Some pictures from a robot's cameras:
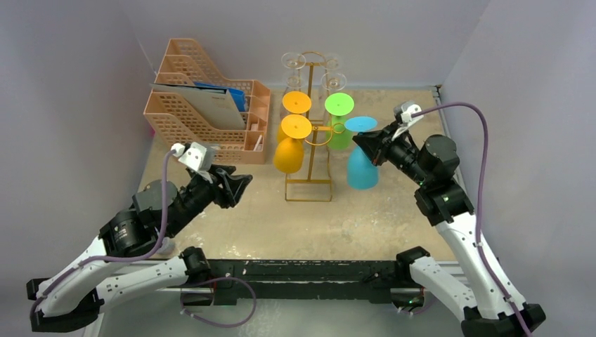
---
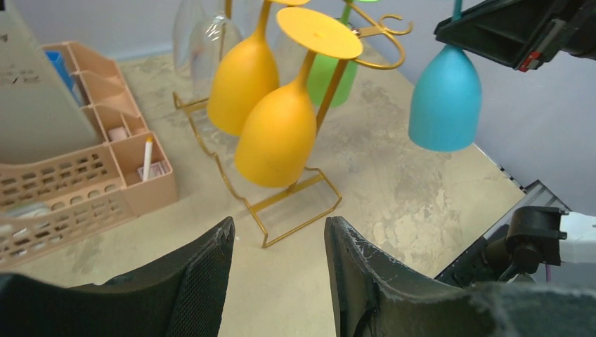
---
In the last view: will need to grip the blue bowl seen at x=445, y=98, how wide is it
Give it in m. Approx. 0.072 m.
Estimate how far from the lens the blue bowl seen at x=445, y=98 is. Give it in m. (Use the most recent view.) Approx. 0.323 m.
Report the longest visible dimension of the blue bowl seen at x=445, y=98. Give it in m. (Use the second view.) Approx. 0.114 m.
